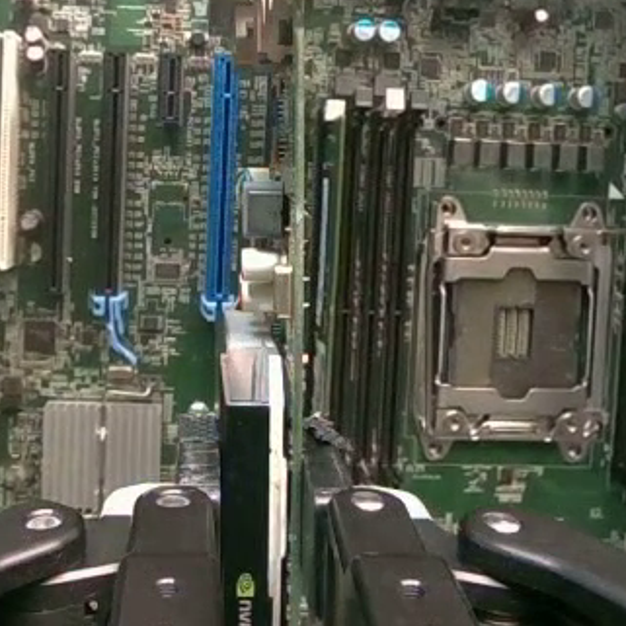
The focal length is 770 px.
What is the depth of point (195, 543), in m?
0.095
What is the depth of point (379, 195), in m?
0.291
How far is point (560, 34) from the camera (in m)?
0.294
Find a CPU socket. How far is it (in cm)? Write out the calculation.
Location: (509, 338)
Endpoints: (507, 439), (516, 226)
Span in the image = √((516 - 507)² + (439 - 226)²) = 213 px
True span ≈ 8.2 cm
Depth = focal length · true span / span in the image = 770 · 8.2 / 213 = 29.6 cm
